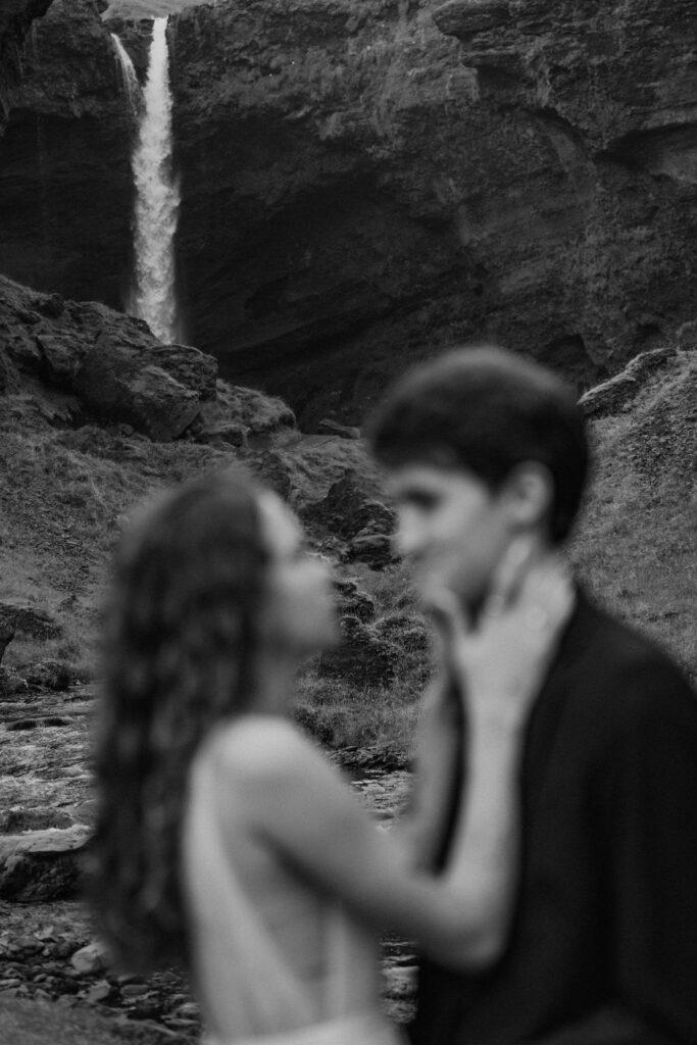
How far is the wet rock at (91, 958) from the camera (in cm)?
774.6
